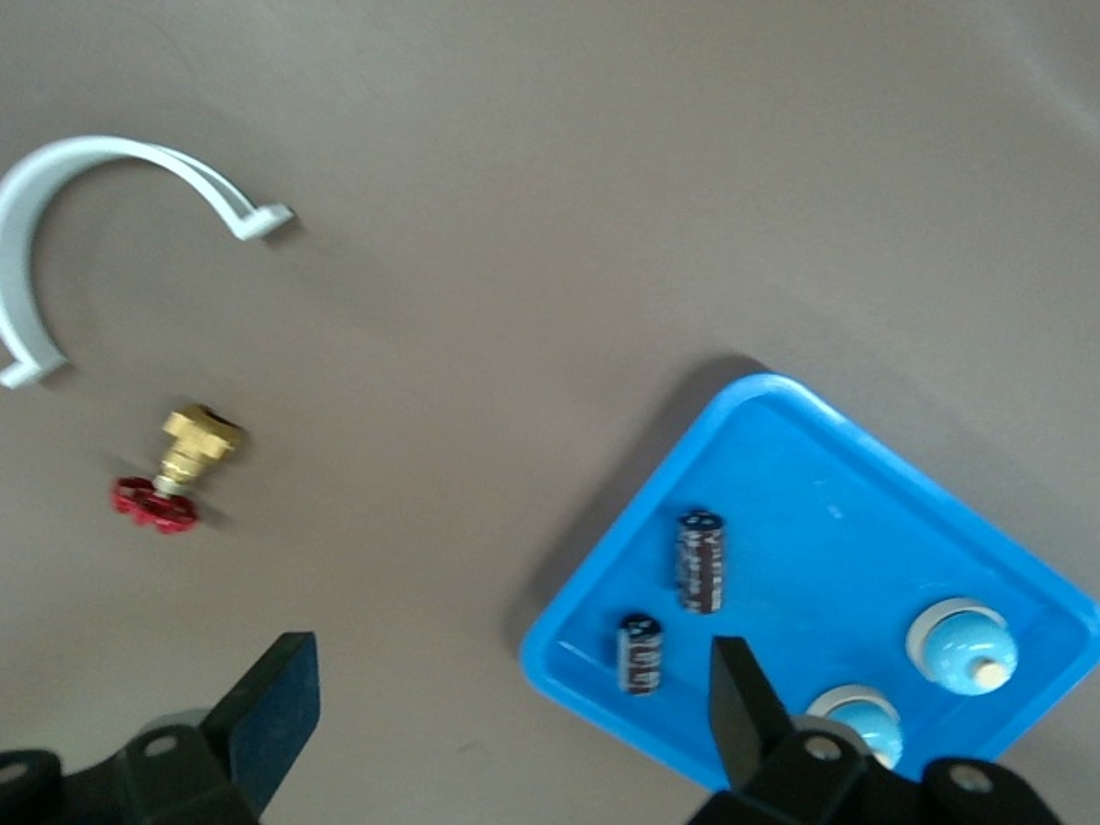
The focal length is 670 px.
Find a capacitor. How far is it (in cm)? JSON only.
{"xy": [700, 540], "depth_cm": 41.6}
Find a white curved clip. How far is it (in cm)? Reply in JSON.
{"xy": [36, 179], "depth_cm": 36.6}
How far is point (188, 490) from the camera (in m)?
0.435
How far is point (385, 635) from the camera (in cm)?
46.9
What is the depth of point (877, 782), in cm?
10.1
